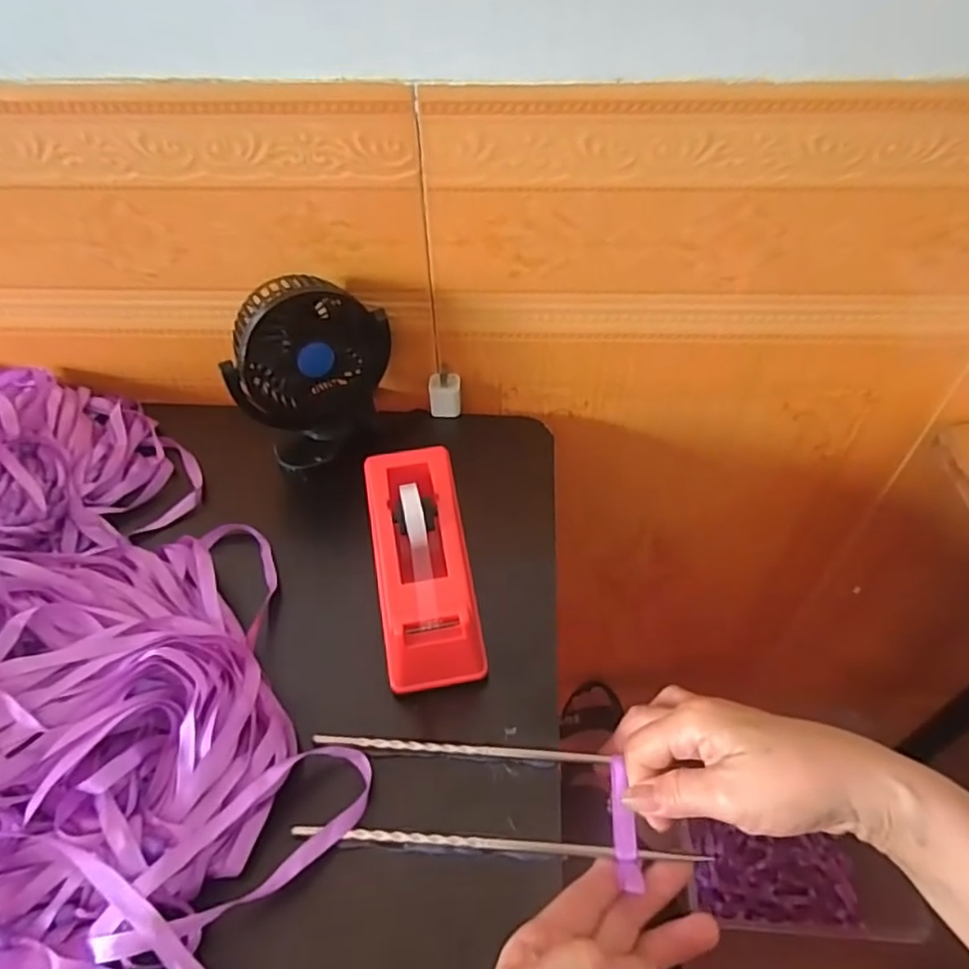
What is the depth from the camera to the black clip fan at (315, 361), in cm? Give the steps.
Edges: (305, 275), (305, 470)
Actual span across the view ≈ 15.5 cm
Apparent span = 470 − 275 = 195 px
Focal length ≈ 650 px
Depth = focal length × actual span ÷ apparent span = 650 × 15.5 ÷ 195 = 51.7 cm
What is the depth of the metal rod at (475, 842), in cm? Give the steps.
Edges: (291, 831), (713, 858)
Actual span across the view ≈ 22.6 cm
Apparent span = √((713 − 291)² + (858 − 831)²) = 423 px
Depth = focal length × actual span ÷ apparent span = 650 × 22.6 ÷ 423 = 34.7 cm
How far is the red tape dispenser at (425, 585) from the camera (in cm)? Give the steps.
Edges: (401, 451), (441, 688)
Actual span across the view ≈ 15.7 cm
Apparent span = √((441 − 401)² + (688 − 451)²) = 240 px
Depth = focal length × actual span ÷ apparent span = 650 × 15.7 ÷ 240 = 42.5 cm
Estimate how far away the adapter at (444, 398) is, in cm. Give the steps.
Edges: (444, 371), (444, 418)
Actual span across the view ≈ 4.2 cm
Apparent span = 418 − 371 = 47 px
Depth = focal length × actual span ÷ apparent span = 650 × 4.2 ÷ 47 = 58.1 cm
